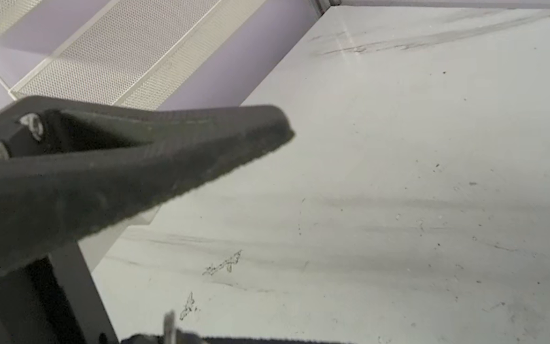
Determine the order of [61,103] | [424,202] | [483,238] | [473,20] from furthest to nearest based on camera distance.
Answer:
[473,20] > [424,202] > [483,238] > [61,103]

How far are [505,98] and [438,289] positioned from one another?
198 millimetres

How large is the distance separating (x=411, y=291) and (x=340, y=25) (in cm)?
41.3

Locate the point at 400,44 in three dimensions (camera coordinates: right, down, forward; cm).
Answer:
(15.1, -15.4, 61.7)

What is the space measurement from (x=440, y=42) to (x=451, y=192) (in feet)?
0.697

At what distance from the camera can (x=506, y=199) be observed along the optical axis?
1.416ft

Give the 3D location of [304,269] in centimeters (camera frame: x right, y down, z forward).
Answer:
(2.1, 8.2, 46.2)

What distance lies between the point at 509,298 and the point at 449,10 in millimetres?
362

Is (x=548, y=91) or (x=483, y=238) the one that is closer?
(x=483, y=238)

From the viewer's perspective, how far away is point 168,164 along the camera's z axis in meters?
0.088

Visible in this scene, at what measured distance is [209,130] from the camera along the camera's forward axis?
97mm

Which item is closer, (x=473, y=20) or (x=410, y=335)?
(x=410, y=335)

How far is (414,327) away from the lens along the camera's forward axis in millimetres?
395

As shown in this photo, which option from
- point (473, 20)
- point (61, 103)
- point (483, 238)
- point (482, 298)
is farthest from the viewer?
point (473, 20)

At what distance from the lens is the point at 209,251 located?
52.2 cm

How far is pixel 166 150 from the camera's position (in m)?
0.089

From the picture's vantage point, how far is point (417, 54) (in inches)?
23.25

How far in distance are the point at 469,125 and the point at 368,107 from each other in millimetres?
108

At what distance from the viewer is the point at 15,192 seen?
74 mm

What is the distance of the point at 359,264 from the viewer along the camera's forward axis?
444 mm

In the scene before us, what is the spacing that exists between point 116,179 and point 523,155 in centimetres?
43.5

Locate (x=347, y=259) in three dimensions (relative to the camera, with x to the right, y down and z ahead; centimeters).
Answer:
(5.7, 6.9, 45.1)

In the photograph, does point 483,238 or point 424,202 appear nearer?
point 483,238
